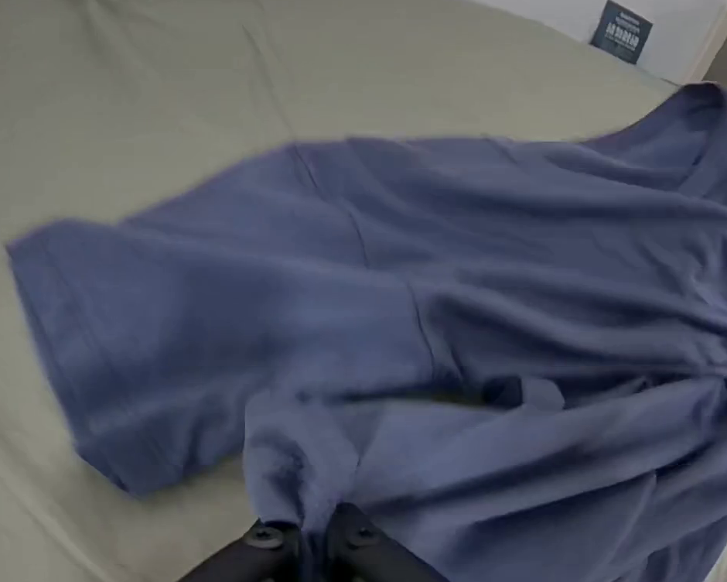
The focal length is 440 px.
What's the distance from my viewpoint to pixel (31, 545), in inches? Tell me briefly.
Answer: Roughly 5.3 in from the viewpoint.
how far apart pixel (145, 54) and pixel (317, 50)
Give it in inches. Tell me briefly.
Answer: Estimated: 8.1 in.
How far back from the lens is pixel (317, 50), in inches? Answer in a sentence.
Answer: The depth is 19.3 in.
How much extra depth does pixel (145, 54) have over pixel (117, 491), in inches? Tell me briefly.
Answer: by 10.4 in
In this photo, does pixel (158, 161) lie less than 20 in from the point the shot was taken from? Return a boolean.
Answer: True
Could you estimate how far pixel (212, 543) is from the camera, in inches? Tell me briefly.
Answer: Depth: 6.3 in.
